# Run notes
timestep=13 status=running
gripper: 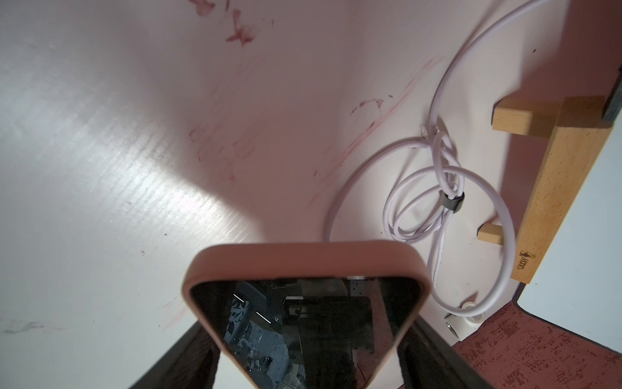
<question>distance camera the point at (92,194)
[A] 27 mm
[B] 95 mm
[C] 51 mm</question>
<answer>B</answer>
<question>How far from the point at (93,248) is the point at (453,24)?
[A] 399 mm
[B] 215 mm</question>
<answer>B</answer>
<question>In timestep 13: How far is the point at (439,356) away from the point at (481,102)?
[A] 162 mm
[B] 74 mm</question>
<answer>A</answer>
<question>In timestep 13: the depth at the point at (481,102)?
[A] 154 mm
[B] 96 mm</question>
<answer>A</answer>
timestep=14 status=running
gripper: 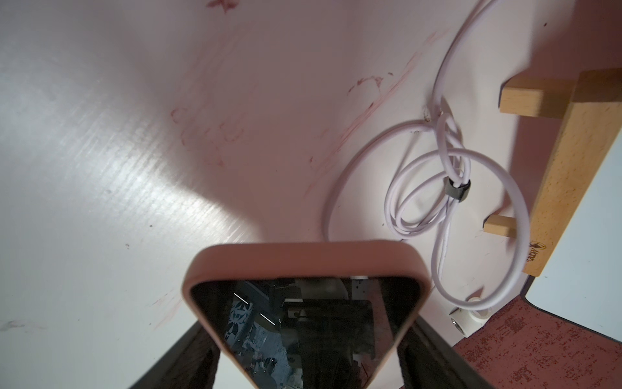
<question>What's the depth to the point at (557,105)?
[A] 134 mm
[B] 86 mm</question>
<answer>A</answer>
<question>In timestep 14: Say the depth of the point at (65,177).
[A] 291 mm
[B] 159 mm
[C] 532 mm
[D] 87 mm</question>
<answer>D</answer>
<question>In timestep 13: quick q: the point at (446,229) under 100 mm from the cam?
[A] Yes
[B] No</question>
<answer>B</answer>
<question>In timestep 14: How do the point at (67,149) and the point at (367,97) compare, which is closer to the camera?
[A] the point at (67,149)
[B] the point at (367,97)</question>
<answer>A</answer>
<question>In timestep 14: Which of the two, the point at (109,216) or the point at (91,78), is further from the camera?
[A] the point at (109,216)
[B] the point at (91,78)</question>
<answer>A</answer>
